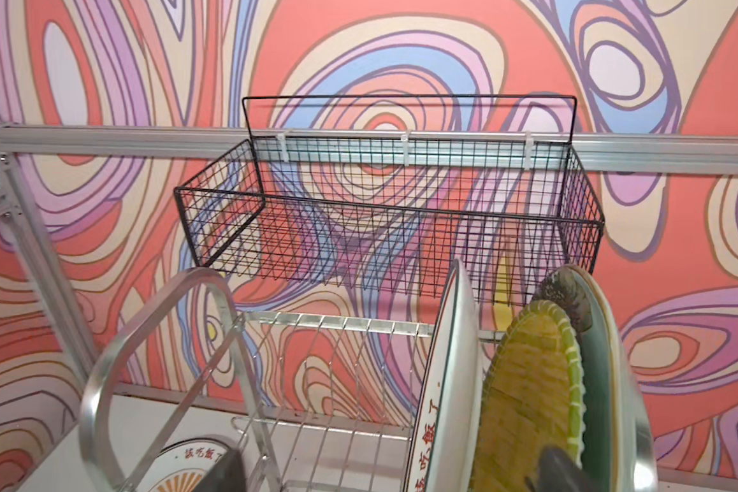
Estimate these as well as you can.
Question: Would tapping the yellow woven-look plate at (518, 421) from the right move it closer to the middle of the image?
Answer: yes

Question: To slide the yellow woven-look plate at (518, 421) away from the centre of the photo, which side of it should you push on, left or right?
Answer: left

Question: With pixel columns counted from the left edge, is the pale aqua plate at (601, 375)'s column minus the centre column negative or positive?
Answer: positive

